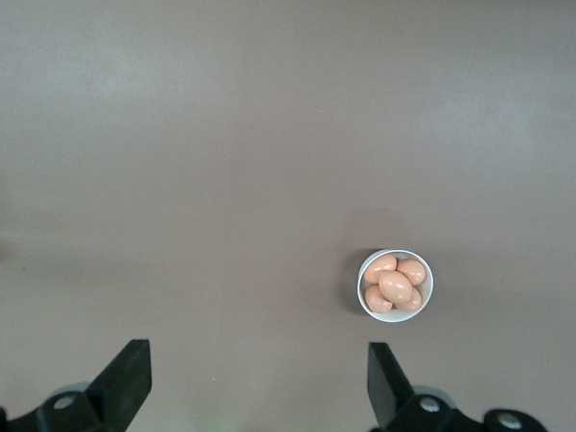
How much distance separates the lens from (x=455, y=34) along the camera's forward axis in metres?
0.553

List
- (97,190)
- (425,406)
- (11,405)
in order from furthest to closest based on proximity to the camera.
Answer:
(11,405), (97,190), (425,406)

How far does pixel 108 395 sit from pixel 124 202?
0.512 meters

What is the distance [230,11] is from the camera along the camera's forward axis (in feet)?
1.752

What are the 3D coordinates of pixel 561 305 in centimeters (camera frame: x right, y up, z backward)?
(47.5, -15.5, -64.1)

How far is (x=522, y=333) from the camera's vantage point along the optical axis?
2.125 ft

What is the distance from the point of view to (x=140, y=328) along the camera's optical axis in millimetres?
617

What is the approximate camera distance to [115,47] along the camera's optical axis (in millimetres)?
536

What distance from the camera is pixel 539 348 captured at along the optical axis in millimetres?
654

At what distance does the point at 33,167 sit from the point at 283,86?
1.320ft

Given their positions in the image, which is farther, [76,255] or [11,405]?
[11,405]

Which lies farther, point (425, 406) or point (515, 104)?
point (515, 104)

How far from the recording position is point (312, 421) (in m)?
0.663

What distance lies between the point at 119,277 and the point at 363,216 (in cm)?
40.8

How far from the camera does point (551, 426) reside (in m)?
0.683

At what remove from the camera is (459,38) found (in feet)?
1.818

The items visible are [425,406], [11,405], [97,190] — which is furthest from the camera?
[11,405]

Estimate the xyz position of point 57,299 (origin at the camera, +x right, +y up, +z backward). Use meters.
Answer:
(-0.379, -0.137, -0.602)

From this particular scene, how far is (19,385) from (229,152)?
53.7 centimetres

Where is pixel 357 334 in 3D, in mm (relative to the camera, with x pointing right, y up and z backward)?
(118, -204, -635)

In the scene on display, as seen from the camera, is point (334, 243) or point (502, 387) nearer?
point (334, 243)

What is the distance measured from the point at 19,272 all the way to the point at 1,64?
318 mm

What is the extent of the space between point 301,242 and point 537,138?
0.412 meters
